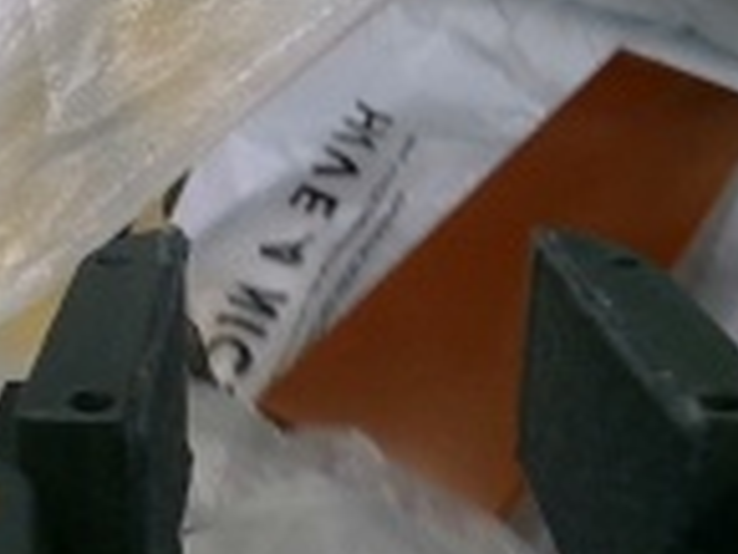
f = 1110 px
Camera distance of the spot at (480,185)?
257 millimetres.
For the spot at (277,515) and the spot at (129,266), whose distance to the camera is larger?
The spot at (277,515).
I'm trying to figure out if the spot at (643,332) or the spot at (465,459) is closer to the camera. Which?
The spot at (643,332).
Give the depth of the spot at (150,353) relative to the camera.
82 millimetres.
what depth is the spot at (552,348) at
99 millimetres.
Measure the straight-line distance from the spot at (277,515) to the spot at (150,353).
131 millimetres.
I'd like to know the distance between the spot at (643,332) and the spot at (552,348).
13 millimetres.
